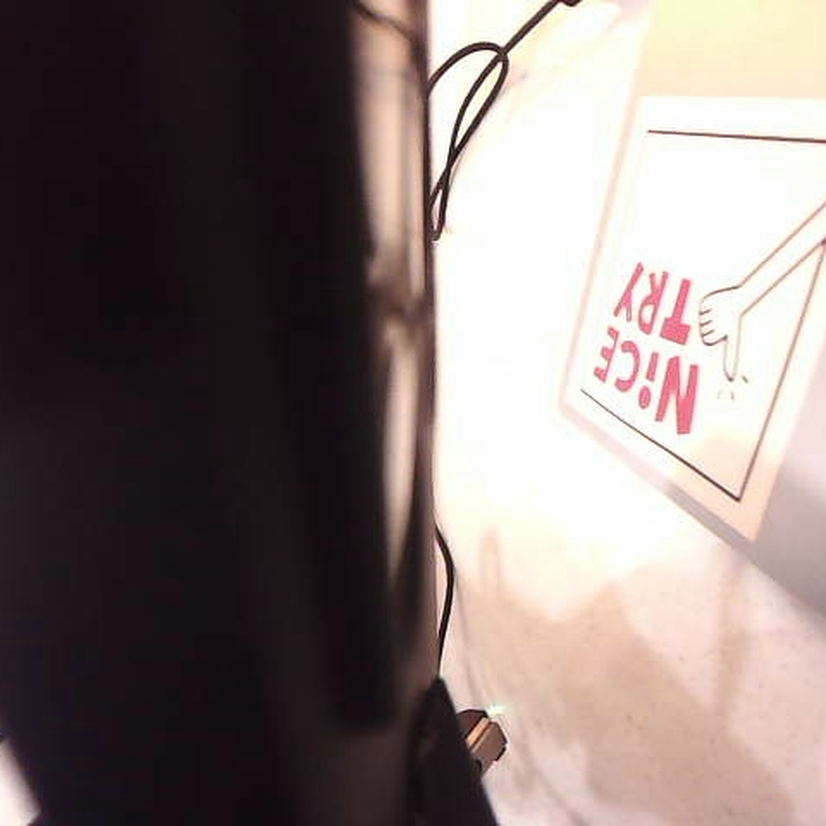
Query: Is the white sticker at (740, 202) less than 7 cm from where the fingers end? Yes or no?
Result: no
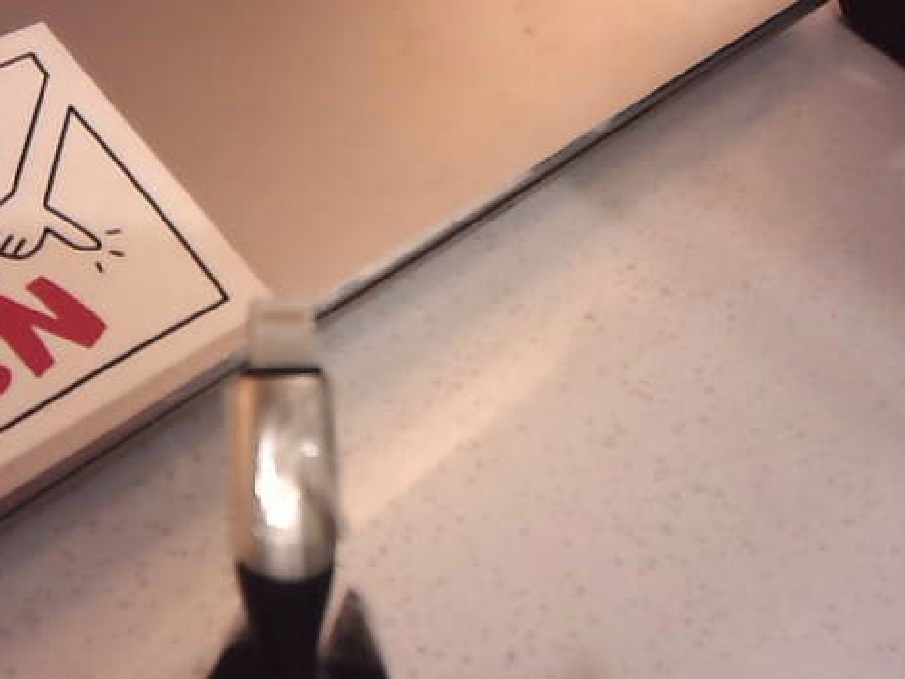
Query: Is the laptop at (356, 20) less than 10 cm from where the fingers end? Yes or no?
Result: no
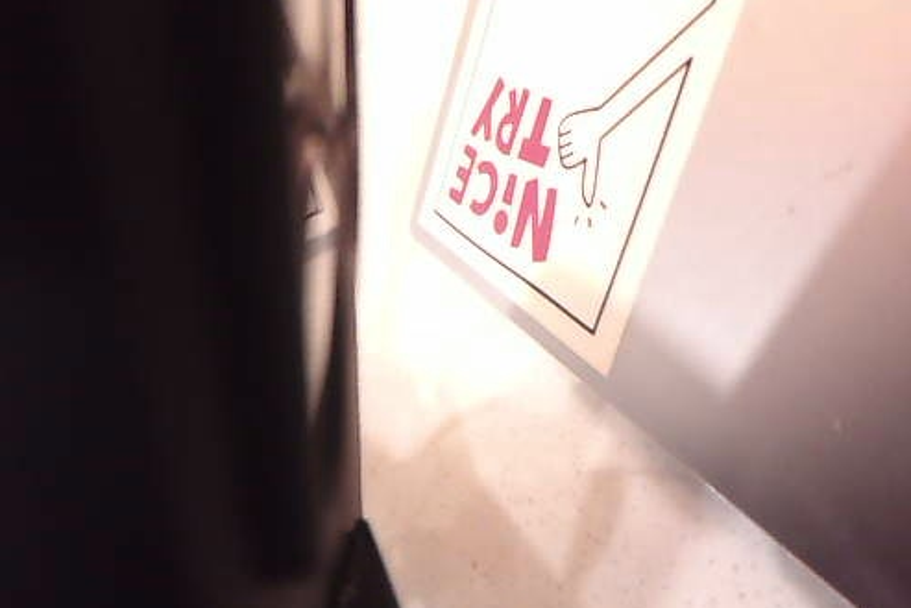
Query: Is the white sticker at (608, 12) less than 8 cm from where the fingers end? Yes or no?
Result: no
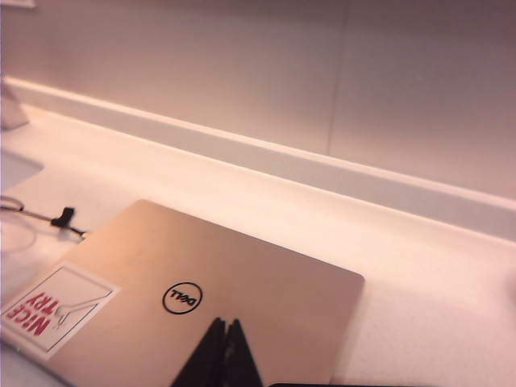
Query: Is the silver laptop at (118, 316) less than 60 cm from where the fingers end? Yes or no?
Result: yes
